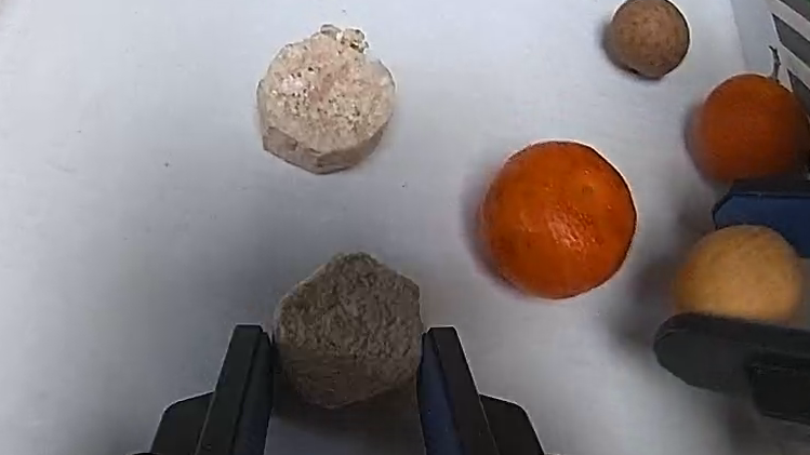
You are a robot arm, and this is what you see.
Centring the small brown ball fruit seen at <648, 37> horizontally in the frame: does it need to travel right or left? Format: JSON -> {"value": "left"}
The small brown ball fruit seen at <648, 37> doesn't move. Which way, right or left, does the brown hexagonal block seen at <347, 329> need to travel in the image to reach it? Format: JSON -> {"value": "right"}
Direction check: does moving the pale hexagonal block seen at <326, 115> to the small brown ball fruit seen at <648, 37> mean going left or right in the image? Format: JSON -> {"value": "right"}
